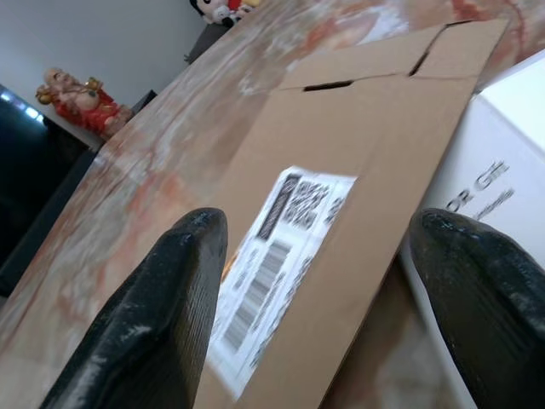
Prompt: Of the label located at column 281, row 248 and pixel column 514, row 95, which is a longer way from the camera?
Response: The label located at column 281, row 248.

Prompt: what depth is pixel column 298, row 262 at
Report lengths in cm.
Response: Approximately 15.2 cm.

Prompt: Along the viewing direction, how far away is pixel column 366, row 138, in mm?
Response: Approximately 159 mm.

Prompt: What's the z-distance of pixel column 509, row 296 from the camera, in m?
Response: Approximately 0.060 m.

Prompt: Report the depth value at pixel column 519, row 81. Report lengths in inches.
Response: Approximately 4.7 in.

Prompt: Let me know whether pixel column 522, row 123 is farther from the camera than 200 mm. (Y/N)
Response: N.

